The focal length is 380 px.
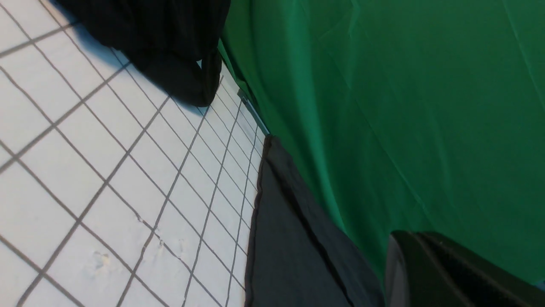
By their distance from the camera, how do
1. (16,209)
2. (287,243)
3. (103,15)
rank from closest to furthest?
(16,209) → (103,15) → (287,243)

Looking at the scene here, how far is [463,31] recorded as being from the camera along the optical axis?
0.540 metres

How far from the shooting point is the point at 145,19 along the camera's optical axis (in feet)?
1.000

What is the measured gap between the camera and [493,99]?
582 millimetres

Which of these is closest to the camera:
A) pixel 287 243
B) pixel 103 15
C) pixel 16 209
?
pixel 16 209

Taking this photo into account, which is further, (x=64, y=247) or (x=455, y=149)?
(x=455, y=149)

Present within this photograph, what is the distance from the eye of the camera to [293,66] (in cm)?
55.5

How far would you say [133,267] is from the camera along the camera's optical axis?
0.850 feet

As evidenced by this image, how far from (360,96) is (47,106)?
1.454ft

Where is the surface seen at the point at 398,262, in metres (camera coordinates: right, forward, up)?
(0.031, 0.097, -0.026)

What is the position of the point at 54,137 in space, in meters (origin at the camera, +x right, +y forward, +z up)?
(-0.138, 0.243, 0.013)

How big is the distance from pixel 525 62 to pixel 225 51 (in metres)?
0.431

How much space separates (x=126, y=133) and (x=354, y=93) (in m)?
0.375

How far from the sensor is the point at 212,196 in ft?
1.299

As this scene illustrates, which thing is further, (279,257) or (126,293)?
(279,257)

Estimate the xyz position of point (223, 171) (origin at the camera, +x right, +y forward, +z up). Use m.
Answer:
(-0.058, 0.442, -0.015)

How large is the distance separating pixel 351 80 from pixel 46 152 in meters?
0.442

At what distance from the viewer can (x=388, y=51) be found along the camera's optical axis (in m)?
0.554

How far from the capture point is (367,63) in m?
0.565

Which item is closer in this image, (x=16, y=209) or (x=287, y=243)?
(x=16, y=209)

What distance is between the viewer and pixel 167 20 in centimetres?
33.0

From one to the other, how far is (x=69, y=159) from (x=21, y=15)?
0.352ft

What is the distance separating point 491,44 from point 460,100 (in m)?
0.086
